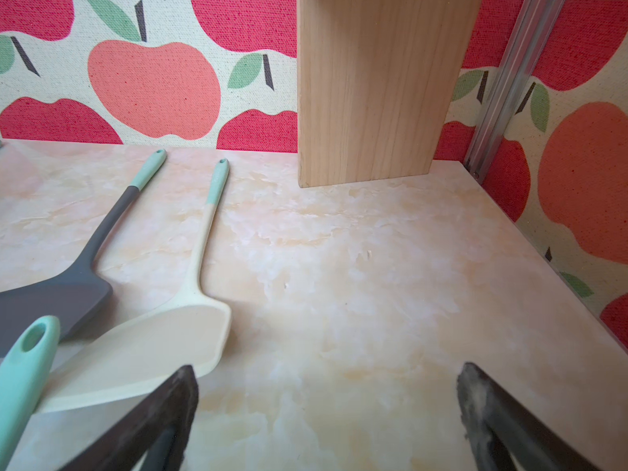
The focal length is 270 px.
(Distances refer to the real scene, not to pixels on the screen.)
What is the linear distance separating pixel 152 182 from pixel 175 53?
7.37 inches

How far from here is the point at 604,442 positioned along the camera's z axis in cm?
16.0

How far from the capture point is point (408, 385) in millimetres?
181

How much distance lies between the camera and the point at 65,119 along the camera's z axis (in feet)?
1.440

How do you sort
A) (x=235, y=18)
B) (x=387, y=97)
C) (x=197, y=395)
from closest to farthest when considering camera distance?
(x=197, y=395)
(x=387, y=97)
(x=235, y=18)

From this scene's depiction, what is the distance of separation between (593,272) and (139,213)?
1.700 feet

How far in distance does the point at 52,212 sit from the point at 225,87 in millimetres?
268

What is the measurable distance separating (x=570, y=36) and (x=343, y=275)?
0.399 meters

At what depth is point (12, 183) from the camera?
0.337 m

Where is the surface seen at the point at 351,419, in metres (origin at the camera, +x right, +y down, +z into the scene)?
(0.023, 0.104, 0.167)

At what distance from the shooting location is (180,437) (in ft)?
0.303

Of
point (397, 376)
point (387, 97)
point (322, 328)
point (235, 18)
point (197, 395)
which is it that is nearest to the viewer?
point (197, 395)

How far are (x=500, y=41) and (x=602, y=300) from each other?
33.8 cm

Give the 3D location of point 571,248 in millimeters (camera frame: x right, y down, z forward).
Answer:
(323, 15, 324)

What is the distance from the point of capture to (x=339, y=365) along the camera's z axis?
0.624 feet

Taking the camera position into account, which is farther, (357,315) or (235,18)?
(235,18)

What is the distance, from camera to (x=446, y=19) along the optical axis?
275 millimetres

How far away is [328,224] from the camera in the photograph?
0.306 m

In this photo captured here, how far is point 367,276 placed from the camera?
25.0 centimetres

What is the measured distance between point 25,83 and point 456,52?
60.3cm

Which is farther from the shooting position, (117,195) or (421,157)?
(421,157)

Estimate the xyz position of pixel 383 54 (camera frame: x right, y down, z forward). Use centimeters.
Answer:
(7.6, -18.3, 28.3)

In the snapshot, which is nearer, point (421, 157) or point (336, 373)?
point (336, 373)
